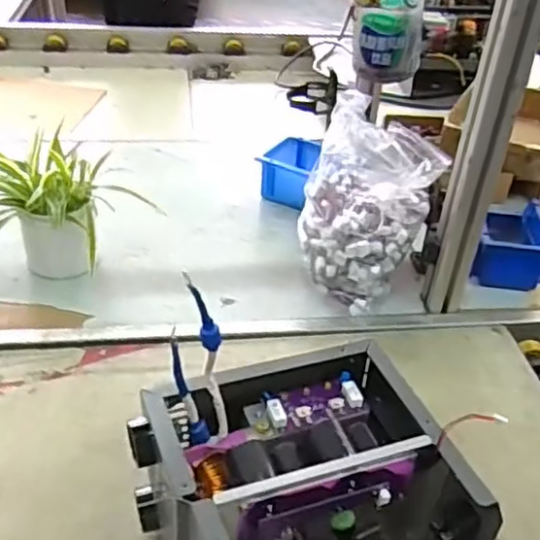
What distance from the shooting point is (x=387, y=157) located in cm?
82.6

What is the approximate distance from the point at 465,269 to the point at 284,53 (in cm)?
105.9

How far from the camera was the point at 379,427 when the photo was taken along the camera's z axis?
55.0cm

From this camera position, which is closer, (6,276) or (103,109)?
(6,276)

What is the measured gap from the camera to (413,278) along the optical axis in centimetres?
88.1

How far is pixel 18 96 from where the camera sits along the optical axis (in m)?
1.471

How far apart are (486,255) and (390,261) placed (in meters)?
0.149

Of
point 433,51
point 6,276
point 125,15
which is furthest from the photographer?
point 125,15

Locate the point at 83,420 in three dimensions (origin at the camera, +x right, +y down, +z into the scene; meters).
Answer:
(-0.191, 0.153, 0.677)

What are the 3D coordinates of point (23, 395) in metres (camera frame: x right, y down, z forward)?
(-0.261, 0.133, 0.704)

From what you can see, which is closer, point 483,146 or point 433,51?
point 483,146

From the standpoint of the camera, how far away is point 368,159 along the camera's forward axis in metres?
0.833

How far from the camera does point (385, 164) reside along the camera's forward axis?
2.712ft

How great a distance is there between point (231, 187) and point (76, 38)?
0.650m

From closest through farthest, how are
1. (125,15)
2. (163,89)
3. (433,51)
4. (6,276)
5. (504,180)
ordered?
(6,276) → (504,180) → (433,51) → (163,89) → (125,15)

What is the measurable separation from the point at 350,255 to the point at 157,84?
3.249ft

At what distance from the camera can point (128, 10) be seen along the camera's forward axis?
1.801m

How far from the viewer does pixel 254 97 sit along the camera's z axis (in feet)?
5.229

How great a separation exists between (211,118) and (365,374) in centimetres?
105.0

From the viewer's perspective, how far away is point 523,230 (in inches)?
37.28

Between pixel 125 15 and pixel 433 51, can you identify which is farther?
pixel 125 15

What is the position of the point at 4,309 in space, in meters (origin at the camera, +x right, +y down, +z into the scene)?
(-0.326, 0.048, 0.817)

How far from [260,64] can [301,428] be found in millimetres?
1310
